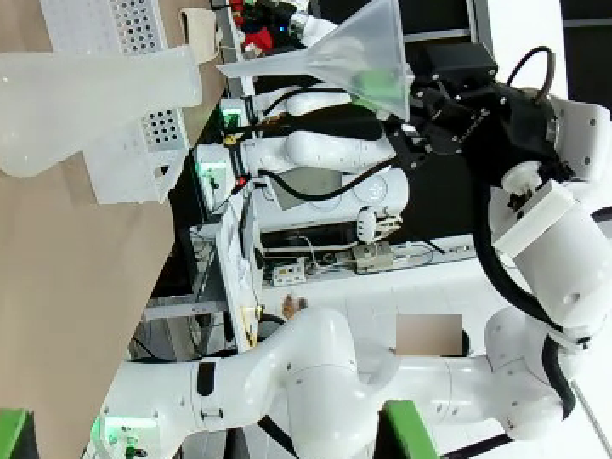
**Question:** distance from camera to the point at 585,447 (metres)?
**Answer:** It's about 2.909 m away.

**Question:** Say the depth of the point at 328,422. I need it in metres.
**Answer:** 0.802 m from the camera.

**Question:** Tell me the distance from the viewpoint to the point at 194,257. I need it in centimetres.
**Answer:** The camera is 289.7 cm from the point at 194,257.

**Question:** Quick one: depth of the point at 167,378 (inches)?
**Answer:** I'd estimate 34.5 in.

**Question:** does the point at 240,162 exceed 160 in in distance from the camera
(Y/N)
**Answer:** N

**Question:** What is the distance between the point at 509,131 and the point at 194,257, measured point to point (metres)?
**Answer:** roughly 2.532 m

